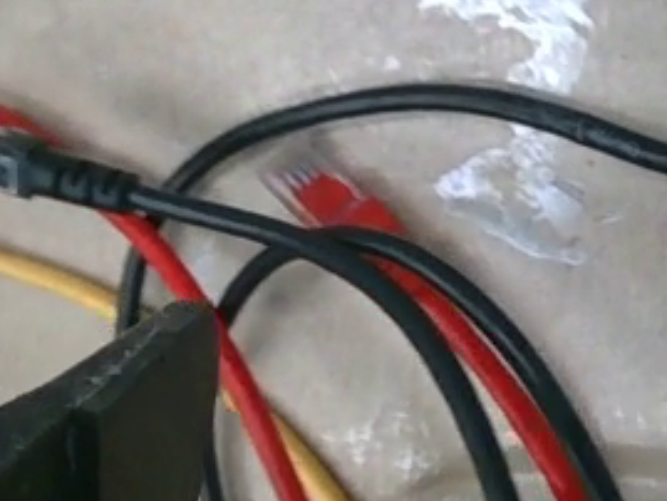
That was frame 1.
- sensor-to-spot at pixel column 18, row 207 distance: 28.0 centimeters.
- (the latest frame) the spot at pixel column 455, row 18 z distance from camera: 20.0 centimeters.
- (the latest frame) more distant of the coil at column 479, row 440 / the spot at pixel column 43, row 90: The spot at pixel column 43, row 90.
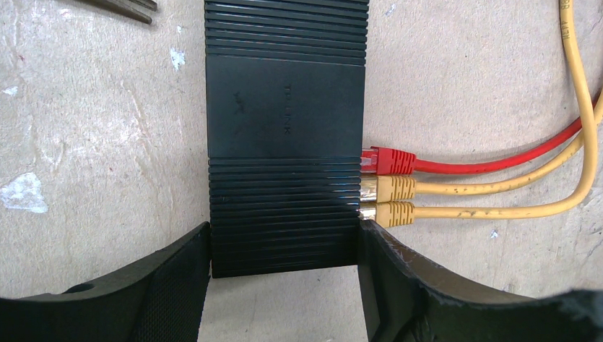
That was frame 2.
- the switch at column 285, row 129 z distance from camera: 12.3 centimeters.
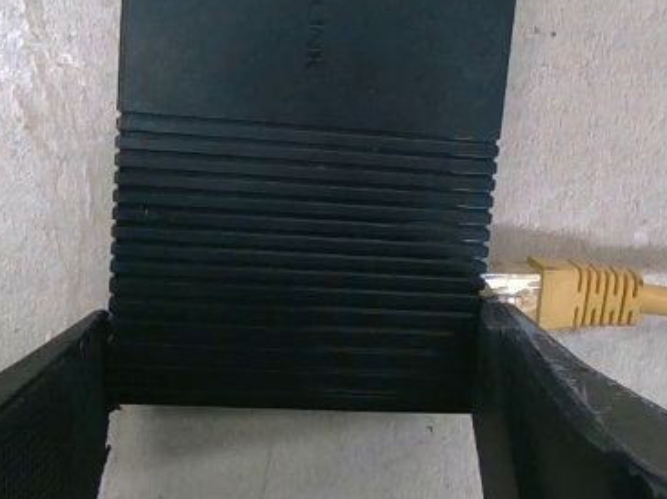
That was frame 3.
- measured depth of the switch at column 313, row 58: 12.6 centimeters.
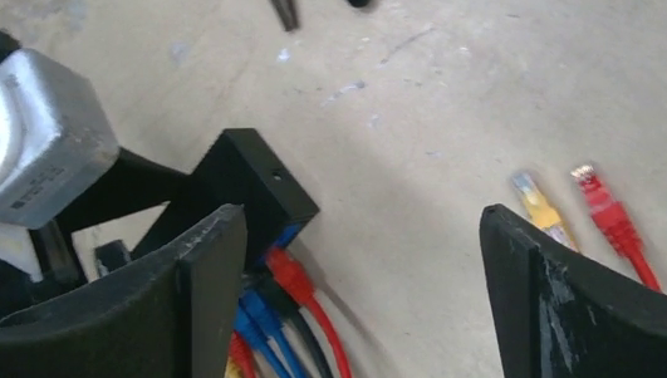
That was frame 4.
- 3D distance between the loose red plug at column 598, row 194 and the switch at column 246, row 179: 17.7 centimeters.
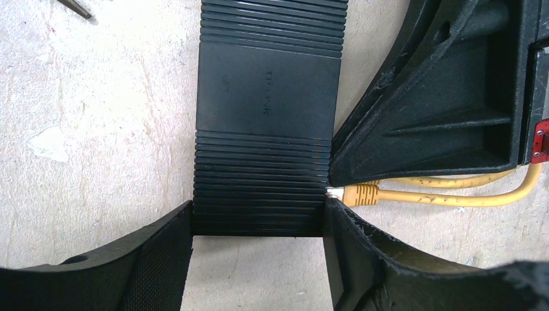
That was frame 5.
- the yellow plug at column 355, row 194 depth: 15.4 centimeters.
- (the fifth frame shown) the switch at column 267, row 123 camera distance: 12.9 centimeters.
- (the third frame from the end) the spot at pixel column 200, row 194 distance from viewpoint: 12.9 centimeters.
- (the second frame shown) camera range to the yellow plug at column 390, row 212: 15.0 centimeters.
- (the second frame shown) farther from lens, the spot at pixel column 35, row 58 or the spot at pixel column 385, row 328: The spot at pixel column 35, row 58.
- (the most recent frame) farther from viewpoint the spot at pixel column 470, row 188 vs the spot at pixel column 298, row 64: The spot at pixel column 470, row 188.
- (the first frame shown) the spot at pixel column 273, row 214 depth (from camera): 23.5 centimeters.
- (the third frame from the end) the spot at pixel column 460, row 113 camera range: 13.1 centimeters.
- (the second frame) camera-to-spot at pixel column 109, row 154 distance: 13.5 centimeters.
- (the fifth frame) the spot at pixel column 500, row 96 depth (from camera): 11.3 centimeters.
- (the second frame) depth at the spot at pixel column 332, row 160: 13.0 centimeters.
